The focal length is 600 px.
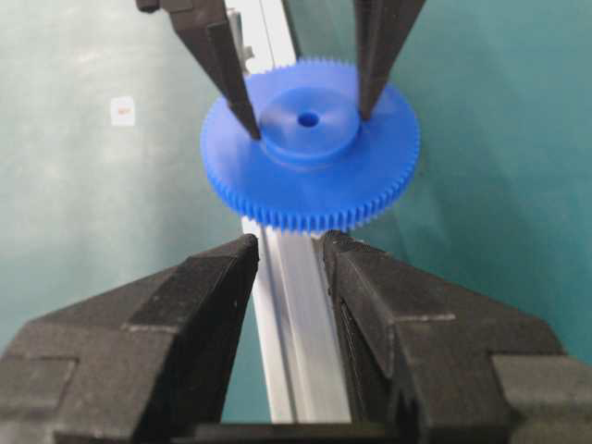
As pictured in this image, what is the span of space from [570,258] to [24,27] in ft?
1.567

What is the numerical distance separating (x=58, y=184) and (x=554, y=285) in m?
0.342

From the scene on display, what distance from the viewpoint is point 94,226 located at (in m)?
0.409

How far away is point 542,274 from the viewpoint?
1.247 feet

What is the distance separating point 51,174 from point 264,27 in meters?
0.201

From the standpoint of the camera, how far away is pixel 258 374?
348 millimetres

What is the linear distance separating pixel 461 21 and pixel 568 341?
29.1cm

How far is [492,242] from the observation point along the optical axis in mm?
393

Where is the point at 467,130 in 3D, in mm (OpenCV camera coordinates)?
(130, -74, 446)

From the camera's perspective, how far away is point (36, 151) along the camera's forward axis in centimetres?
44.7

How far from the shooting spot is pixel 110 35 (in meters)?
0.515

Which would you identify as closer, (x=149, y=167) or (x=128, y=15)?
(x=149, y=167)

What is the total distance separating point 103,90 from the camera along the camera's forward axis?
0.480 meters

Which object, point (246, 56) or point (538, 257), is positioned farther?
point (246, 56)

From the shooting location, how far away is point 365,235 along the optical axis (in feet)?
1.307

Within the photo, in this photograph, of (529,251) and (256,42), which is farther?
(256,42)

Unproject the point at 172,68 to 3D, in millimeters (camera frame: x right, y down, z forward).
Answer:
(-98, -132, 490)

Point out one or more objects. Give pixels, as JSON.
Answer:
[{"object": "gear", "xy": [305, 185]}]
